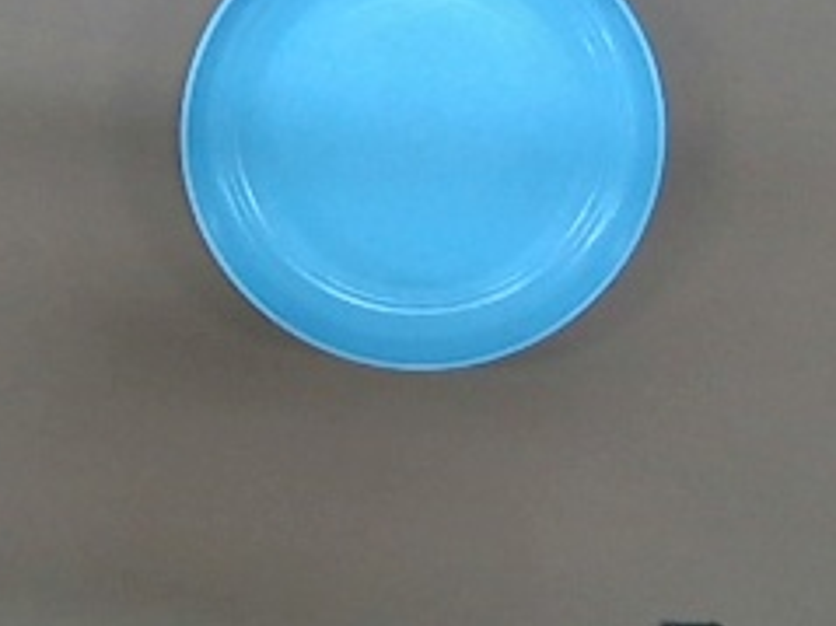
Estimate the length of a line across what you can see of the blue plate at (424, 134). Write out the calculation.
Physical size ≈ 19.8 cm
Opposite edges: (180, 134), (666, 134)
Size in the image = 666 - 180 = 486 px
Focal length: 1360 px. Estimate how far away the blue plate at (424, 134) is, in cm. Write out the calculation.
Depth = focal length × physical size / size in the image = 1360 × 19.8 / 486 = 55.4 cm
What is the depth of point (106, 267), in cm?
58.6
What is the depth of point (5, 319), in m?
0.590
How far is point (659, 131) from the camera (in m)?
0.549
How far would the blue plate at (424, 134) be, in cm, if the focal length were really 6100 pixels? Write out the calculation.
Depth = focal length × physical size / size in the image = 6100 × 19.8 / 486 = 248.5 cm
